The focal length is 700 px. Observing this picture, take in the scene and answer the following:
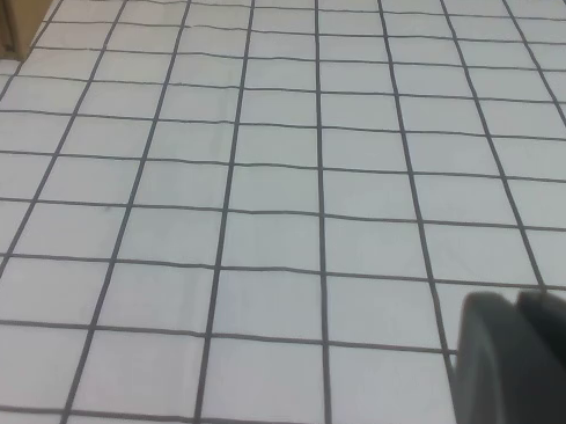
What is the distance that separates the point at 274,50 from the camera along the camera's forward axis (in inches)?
18.28

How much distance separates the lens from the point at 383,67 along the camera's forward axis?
0.452 meters

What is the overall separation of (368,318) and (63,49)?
28.8 cm

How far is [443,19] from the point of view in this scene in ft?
1.663

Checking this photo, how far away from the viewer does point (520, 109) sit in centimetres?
41.9

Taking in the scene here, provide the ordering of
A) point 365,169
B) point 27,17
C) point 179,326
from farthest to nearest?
point 27,17, point 365,169, point 179,326

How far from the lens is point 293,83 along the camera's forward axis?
0.433 meters

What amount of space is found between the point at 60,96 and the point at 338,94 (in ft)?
0.547

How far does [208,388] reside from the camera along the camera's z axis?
0.861 ft

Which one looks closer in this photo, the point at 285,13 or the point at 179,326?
the point at 179,326

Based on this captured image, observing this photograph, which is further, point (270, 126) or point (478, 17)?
point (478, 17)

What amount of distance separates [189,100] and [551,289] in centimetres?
22.4

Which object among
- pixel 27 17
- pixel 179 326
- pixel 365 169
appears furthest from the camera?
pixel 27 17

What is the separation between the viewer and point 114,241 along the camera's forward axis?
1.053 feet

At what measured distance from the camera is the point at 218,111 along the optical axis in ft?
1.335

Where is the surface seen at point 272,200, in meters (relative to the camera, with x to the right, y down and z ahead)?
(-0.005, -0.005, 0.347)

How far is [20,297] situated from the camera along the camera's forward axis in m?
0.293

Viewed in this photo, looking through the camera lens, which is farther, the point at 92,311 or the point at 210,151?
the point at 210,151

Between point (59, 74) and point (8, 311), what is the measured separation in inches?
7.69

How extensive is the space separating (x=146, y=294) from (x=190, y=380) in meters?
0.049

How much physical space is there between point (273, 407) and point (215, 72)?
0.246 m

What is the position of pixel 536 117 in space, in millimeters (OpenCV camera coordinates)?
(145, -54, 413)

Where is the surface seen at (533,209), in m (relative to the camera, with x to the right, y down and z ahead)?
(0.121, -0.001, 0.351)
